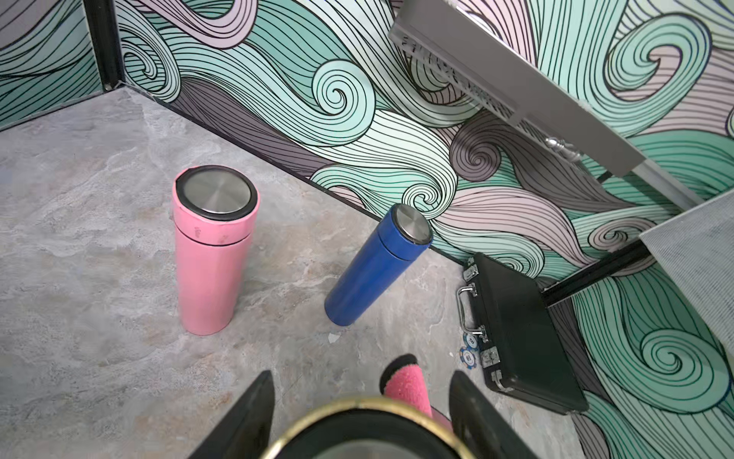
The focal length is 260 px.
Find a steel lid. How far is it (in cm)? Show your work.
Position in the image: (409, 218)
Edges: (397, 205), (426, 243)
Size in the image = √((426 − 397)² + (243 − 205)²) = 48 px
True size ≈ 5.5 cm
Distance = focal length × true size / size in the image = 260 × 5.5 / 48 = 29.8 cm
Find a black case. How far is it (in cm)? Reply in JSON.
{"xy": [523, 360], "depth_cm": 49.6}
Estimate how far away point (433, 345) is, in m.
0.50
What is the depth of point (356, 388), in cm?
38.9
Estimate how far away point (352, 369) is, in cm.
40.2
